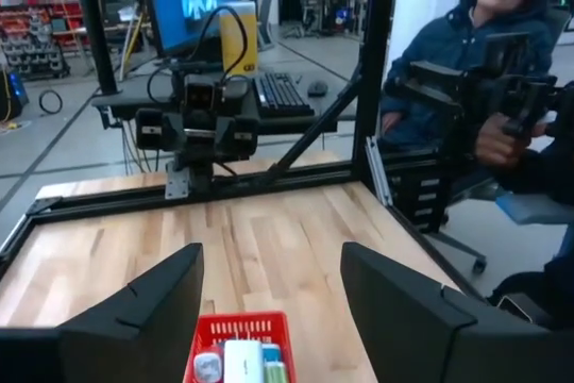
What's the left-right separation from the fingertips to the white charger block at (243,352)? Round it.
Answer: Left by 0.01 m
Depth of the white charger block at (243,352) from the viewer? Round it.
Answer: 0.34 m
The white charger block at (243,352) relative to the end effector axis, up/down, as seen from the wrist camera? Round it.
Answer: Down by 0.21 m
